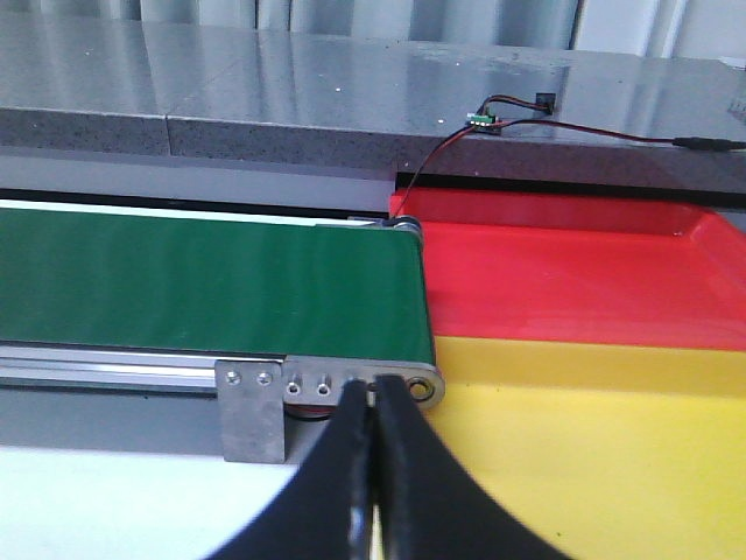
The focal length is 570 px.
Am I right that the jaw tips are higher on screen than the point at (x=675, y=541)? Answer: yes
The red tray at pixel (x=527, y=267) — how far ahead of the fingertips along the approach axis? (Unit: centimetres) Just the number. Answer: 38.8
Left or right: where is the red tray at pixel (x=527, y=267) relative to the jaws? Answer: right
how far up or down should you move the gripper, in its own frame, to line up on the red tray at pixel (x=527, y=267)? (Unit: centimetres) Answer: 11.2 down
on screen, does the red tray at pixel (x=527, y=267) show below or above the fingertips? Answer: above
